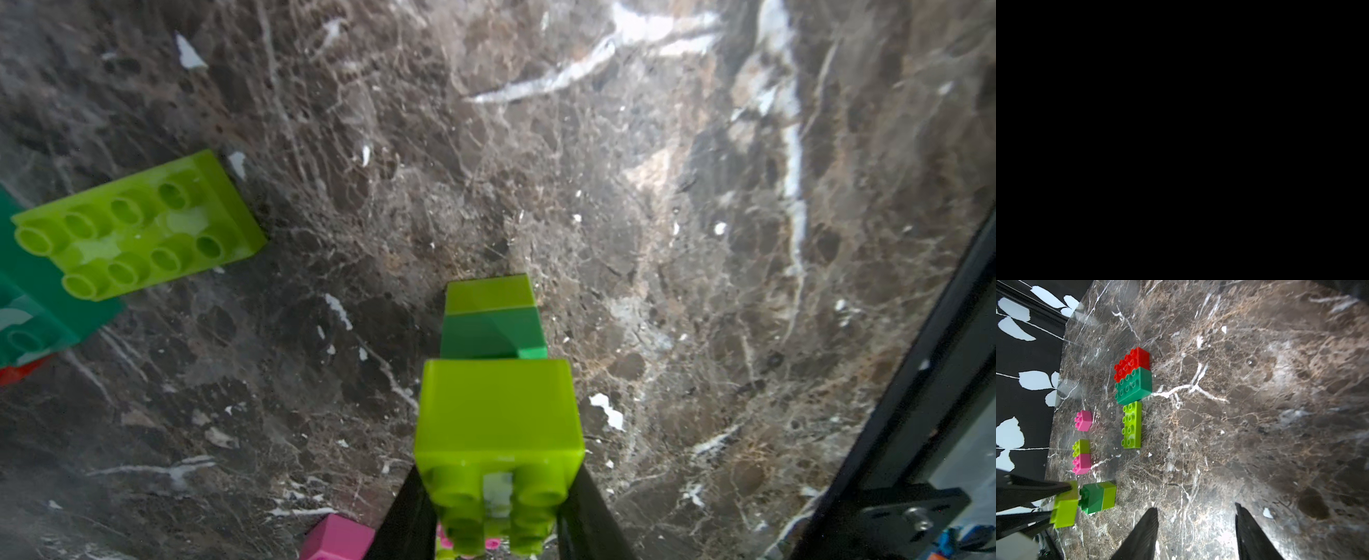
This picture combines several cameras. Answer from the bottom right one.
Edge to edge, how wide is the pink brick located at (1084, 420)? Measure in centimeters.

Approximately 4.0 cm.

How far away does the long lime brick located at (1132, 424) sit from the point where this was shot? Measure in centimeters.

Approximately 22.8 cm.

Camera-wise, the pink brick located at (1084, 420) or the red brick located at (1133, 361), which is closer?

The red brick.

